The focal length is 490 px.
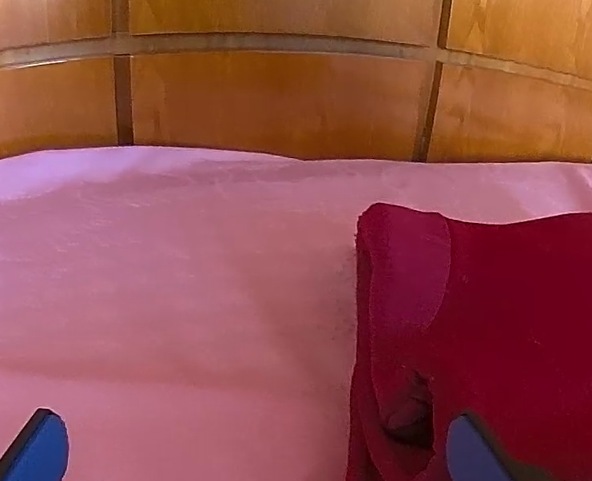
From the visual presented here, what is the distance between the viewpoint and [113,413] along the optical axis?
0.705 feet

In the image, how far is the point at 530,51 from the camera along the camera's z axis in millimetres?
593

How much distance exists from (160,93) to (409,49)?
0.295m

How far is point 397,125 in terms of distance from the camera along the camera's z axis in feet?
1.993

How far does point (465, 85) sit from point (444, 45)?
6.4cm

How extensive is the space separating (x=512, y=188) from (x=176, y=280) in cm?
35.7

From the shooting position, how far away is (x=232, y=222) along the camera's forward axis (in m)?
0.364

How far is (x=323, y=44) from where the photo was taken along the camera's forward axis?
1.735ft

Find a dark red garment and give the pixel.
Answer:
(539,357)

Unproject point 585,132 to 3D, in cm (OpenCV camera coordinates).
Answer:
(46.9, -18.3, 69.3)

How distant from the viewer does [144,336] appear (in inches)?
10.29

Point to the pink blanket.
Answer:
(20, 325)

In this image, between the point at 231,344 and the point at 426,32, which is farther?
the point at 426,32

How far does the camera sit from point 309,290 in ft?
1.012

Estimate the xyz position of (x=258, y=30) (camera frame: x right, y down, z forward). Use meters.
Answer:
(-0.038, -0.228, 0.503)

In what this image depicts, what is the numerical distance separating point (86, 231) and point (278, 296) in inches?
6.05

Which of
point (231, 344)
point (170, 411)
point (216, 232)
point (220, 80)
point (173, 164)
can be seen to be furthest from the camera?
point (220, 80)

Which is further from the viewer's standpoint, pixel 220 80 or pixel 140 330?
pixel 220 80

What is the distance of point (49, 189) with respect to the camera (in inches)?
15.14
